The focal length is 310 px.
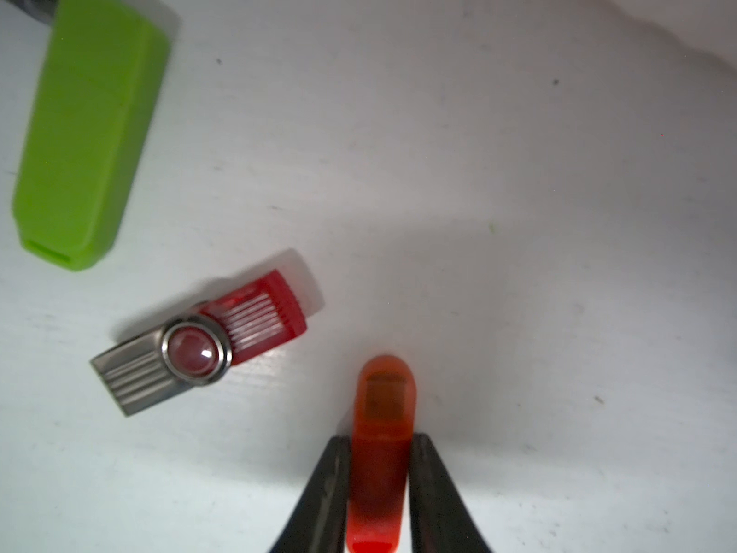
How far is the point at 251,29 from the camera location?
6.9 centimetres

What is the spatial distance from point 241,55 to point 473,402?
0.105m

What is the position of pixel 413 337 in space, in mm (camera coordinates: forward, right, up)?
(88, 13, -16)

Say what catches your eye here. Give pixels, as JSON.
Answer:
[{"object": "orange flash drive", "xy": [386, 397]}]

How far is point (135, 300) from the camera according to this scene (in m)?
0.082

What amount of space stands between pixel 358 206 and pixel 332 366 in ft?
0.140

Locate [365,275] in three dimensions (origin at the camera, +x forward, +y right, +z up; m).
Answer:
(0.083, -0.001, 0.000)

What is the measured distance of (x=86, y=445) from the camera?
0.300ft

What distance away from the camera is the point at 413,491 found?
77 mm

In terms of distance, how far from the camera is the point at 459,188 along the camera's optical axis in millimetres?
79

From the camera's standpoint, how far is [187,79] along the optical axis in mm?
71

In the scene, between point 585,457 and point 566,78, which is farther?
point 585,457

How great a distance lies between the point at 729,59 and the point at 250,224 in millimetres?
122

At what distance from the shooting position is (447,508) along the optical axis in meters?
0.066

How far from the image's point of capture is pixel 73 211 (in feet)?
0.232

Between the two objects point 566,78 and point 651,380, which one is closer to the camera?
point 566,78

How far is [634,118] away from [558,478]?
10.1 cm
